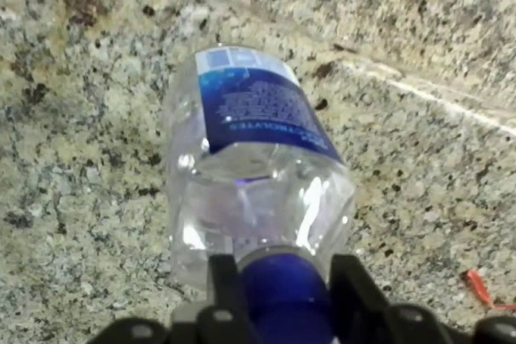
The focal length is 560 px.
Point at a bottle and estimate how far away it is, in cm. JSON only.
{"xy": [260, 184], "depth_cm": 18.7}
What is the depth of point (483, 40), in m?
0.478
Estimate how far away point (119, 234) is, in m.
0.437
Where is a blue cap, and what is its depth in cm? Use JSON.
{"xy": [286, 292], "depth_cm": 15.8}
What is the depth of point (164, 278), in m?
0.465
